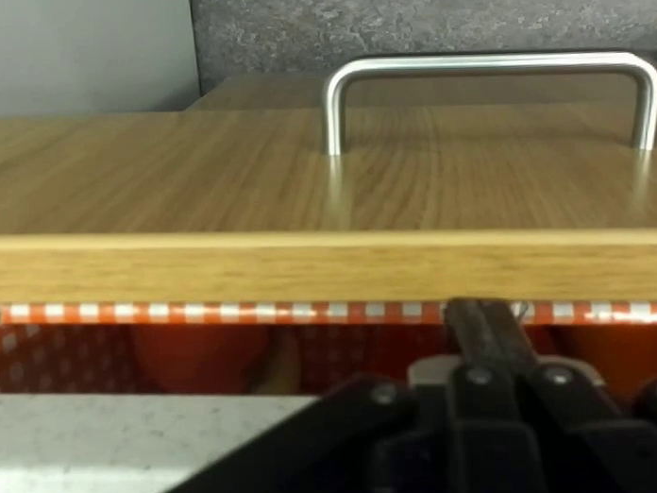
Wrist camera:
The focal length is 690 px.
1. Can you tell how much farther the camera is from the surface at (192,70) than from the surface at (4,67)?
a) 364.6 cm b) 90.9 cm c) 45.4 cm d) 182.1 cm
c) 45.4 cm
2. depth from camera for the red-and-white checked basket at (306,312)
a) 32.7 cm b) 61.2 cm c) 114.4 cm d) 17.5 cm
d) 17.5 cm
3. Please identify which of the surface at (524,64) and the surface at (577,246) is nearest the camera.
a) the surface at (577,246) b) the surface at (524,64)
a) the surface at (577,246)
